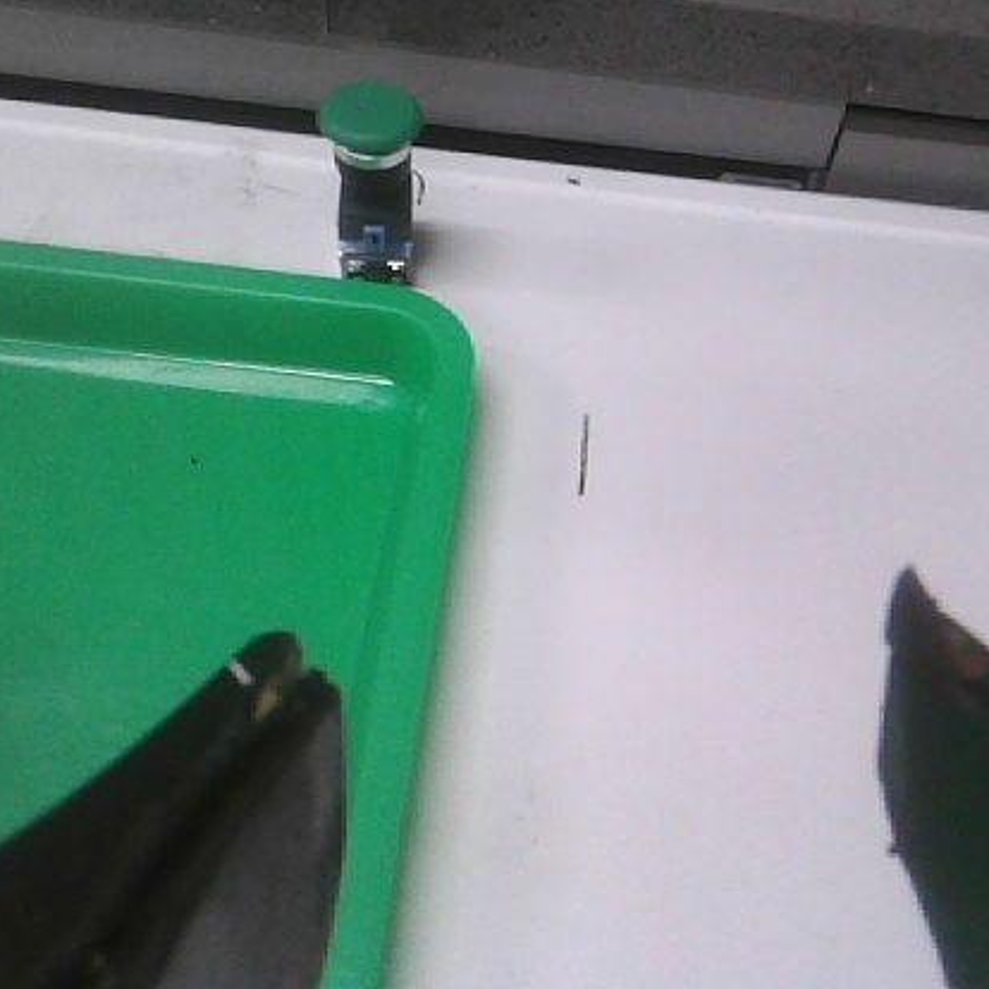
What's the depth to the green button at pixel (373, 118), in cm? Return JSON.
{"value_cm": 43.8}
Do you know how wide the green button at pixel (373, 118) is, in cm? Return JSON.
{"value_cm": 3.8}
